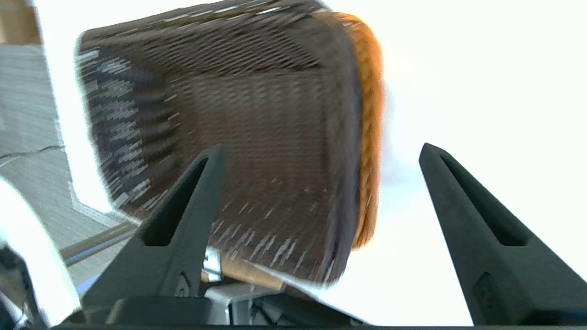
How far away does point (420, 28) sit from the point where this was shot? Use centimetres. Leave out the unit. 31.3
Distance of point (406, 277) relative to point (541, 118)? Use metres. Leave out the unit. 0.252
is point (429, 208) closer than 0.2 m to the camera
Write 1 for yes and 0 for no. 0
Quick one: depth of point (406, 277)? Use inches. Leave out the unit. 16.1
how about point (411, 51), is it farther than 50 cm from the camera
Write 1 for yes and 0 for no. 0
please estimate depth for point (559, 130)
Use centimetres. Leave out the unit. 28.0
